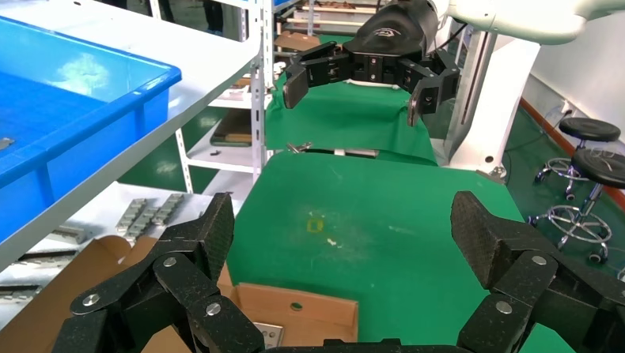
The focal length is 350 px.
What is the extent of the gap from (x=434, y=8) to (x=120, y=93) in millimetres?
400

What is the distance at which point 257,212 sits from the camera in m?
0.71

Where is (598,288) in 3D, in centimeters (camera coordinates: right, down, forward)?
(8.0, 3.1, 9.3)

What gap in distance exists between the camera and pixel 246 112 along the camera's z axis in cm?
214.4

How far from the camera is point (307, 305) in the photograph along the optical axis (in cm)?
49.8

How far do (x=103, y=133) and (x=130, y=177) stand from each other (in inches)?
81.11

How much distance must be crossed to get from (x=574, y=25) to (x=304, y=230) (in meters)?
0.55

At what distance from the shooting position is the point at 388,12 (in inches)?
14.57

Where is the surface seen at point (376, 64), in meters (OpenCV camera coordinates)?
(0.060, -0.104, 0.319)

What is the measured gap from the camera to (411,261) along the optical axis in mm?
616

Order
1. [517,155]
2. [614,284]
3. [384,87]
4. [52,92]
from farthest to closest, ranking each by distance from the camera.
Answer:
1. [517,155]
2. [384,87]
3. [52,92]
4. [614,284]

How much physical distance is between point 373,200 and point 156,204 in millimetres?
568

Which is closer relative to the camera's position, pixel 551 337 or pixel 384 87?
pixel 551 337

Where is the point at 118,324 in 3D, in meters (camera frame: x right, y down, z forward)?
(-0.054, 0.041, 0.095)

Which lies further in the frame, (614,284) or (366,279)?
(366,279)

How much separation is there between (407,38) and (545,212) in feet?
7.46

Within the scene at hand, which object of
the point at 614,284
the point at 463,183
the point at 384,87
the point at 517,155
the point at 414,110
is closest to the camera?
the point at 614,284

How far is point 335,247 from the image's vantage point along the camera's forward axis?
0.64 metres

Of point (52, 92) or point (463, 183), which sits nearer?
point (52, 92)

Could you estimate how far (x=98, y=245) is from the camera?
0.49 m

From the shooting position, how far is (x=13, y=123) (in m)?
0.37

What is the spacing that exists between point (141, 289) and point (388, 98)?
137.3 centimetres

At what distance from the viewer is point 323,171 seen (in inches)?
33.50
